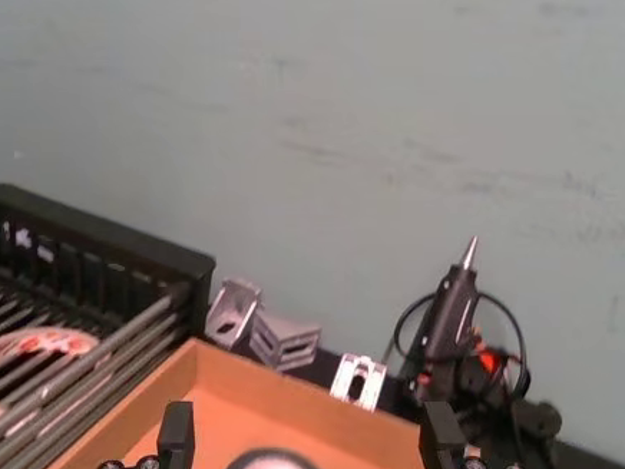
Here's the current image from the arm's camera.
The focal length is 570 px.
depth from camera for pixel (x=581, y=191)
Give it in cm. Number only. 37.4
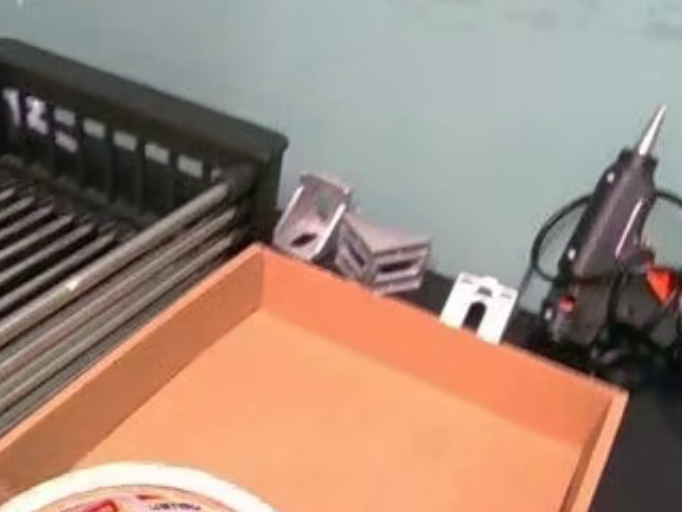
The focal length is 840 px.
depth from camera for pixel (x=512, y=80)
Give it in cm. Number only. 46.5
